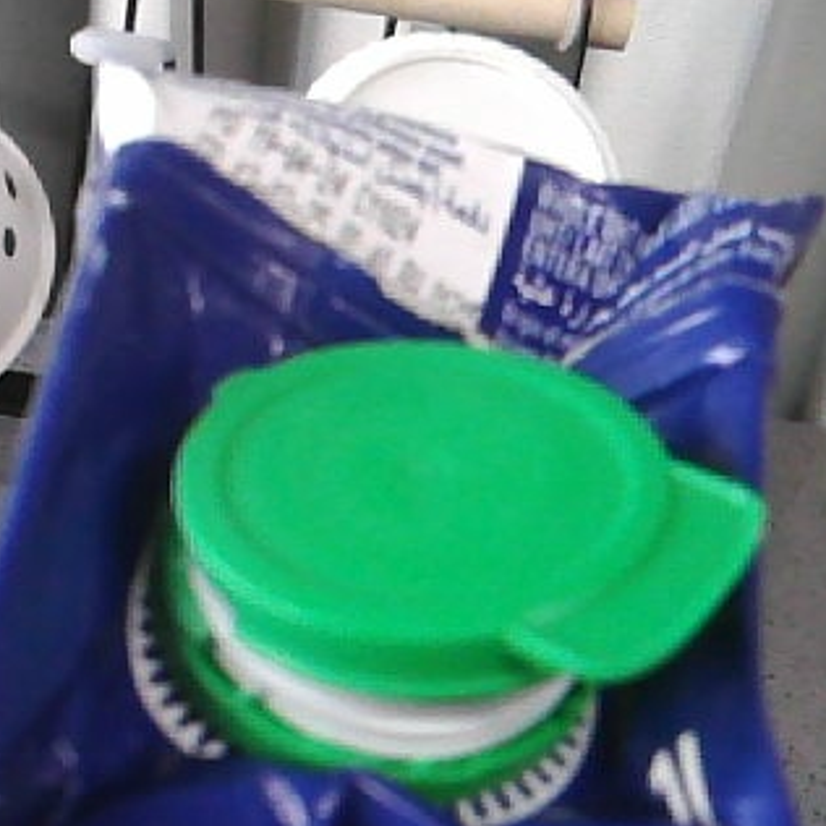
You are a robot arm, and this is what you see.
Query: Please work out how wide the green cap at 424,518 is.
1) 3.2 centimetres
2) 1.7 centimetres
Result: 1
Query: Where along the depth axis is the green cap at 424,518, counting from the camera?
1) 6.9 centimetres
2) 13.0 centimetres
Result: 1
